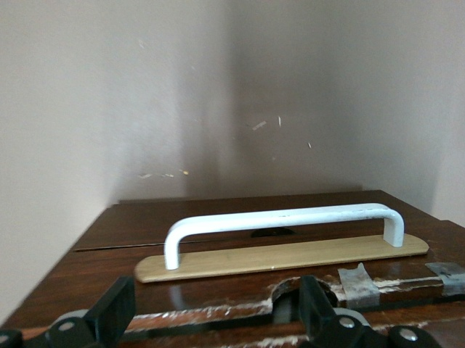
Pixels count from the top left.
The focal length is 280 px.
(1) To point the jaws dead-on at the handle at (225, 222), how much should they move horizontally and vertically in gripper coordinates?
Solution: It's 0.4 cm right and 3.1 cm up in the gripper's frame.
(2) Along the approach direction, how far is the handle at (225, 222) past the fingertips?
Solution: It's 1.9 cm.
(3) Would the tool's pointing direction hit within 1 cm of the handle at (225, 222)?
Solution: no
